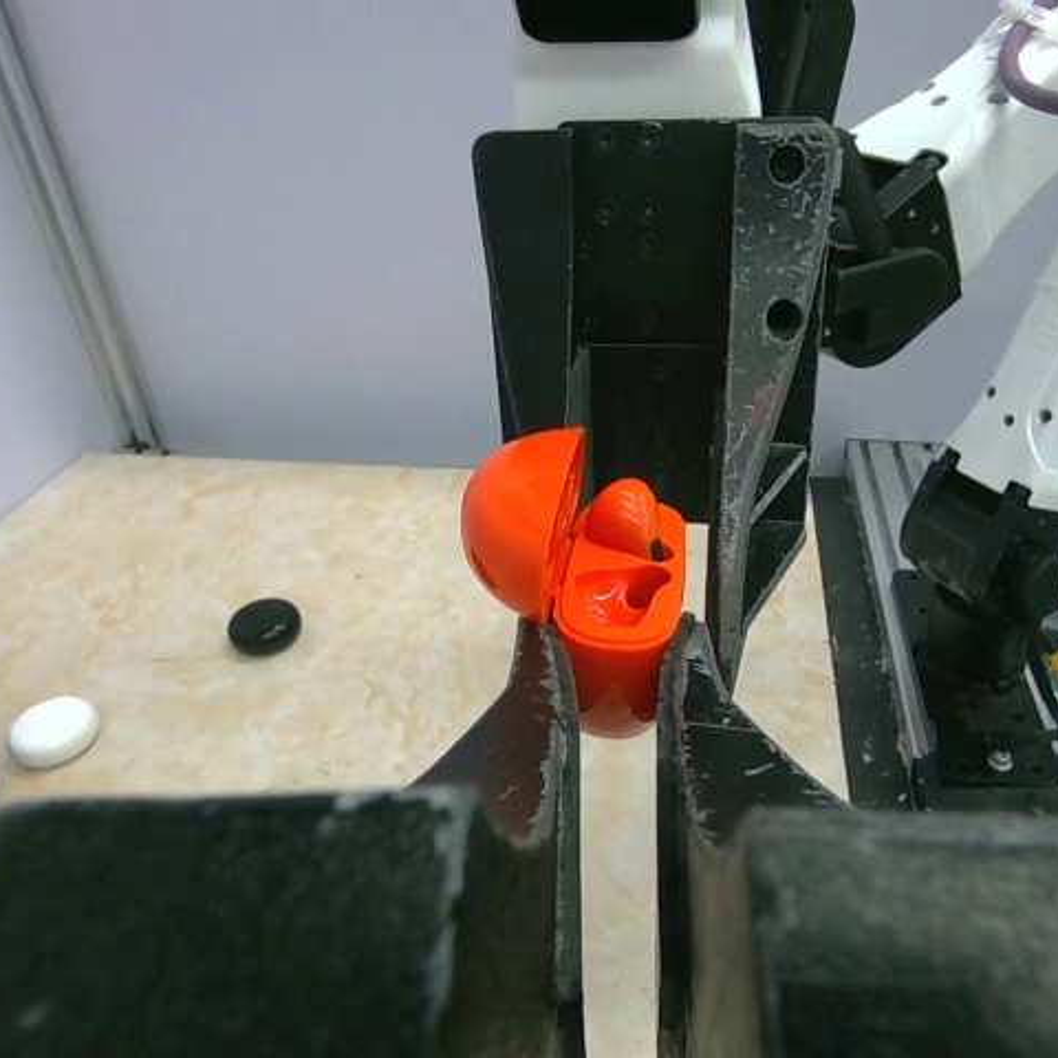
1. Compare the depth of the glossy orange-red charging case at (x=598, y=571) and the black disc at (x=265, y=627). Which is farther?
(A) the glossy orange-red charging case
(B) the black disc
B
